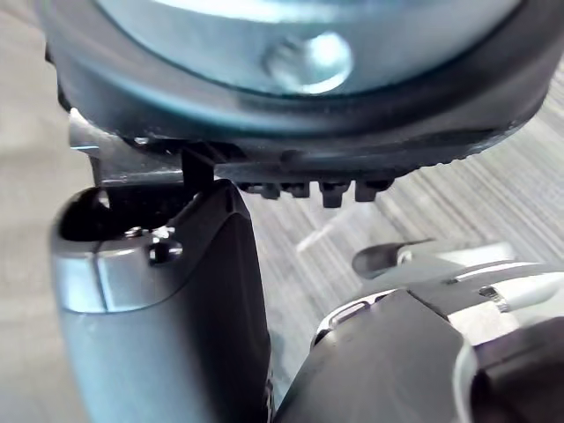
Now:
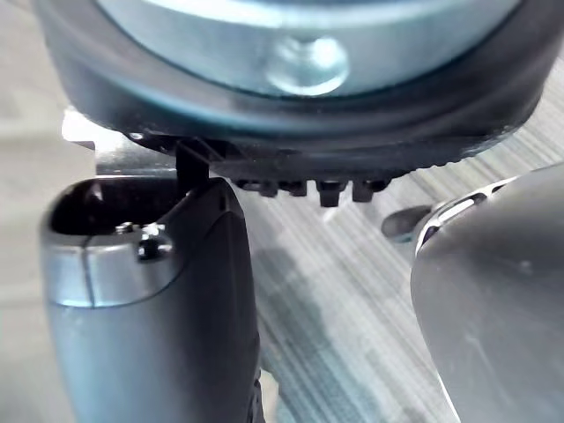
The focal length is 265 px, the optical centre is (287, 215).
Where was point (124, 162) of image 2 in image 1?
moved
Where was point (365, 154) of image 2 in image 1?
on the gripper
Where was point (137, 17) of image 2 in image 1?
on the gripper
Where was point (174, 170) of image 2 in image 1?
moved
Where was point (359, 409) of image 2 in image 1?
out of view
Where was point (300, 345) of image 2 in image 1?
hidden
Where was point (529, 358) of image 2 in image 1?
out of view
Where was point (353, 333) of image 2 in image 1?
hidden
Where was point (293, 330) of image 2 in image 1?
hidden
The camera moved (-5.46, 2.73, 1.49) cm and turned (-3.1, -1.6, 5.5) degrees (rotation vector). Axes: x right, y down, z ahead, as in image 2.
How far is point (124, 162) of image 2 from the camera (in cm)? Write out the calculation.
Same point in image 1: it moved, so can't triangulate
Estimated depth ≈ 5.8 cm
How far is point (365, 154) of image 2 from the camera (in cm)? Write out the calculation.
Same point in image 1: it moves with the camera, so can't triangulate
Estimated depth ≈ 6.4 cm
